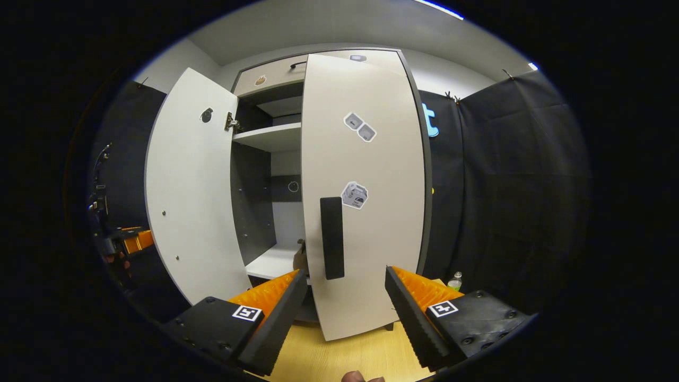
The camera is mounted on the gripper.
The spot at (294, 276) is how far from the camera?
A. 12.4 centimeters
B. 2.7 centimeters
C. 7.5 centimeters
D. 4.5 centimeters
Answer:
A
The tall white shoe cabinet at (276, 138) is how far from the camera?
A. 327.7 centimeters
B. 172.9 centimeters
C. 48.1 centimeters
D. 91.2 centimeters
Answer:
C
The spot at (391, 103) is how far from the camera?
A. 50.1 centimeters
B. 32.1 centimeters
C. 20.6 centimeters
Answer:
B
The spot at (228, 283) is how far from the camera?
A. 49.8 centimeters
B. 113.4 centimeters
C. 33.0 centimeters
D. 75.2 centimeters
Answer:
C
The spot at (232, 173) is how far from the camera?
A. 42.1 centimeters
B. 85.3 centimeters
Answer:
A
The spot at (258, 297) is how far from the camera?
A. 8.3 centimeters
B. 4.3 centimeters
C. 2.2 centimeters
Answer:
A
